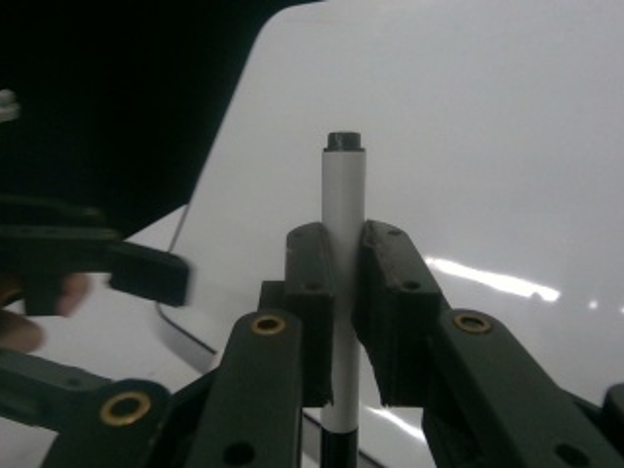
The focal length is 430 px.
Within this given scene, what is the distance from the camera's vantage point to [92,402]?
56 millimetres

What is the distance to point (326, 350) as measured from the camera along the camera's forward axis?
7.9cm

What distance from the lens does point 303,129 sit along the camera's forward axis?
0.320 meters

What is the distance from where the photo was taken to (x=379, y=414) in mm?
225

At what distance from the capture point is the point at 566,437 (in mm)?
48

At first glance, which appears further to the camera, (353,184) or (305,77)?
(305,77)

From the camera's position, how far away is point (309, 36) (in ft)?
1.140

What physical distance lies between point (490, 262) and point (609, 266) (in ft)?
0.161

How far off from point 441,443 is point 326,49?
315 mm

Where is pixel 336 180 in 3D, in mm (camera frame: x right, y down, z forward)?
(6, -13, 106)

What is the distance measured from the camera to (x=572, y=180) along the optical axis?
0.202 metres

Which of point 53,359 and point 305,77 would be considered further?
point 53,359

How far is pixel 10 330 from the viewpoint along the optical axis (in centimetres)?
19.2

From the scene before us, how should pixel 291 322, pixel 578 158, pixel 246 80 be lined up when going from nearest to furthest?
pixel 291 322
pixel 578 158
pixel 246 80

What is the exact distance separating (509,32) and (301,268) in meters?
0.231

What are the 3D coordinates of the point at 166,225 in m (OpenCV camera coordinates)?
(-0.193, -0.012, 0.560)

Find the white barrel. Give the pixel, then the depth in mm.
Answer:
[342, 234], 106 mm

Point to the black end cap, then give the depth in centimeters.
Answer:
[346, 141], 10.9 centimeters

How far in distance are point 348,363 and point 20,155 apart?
0.579 m
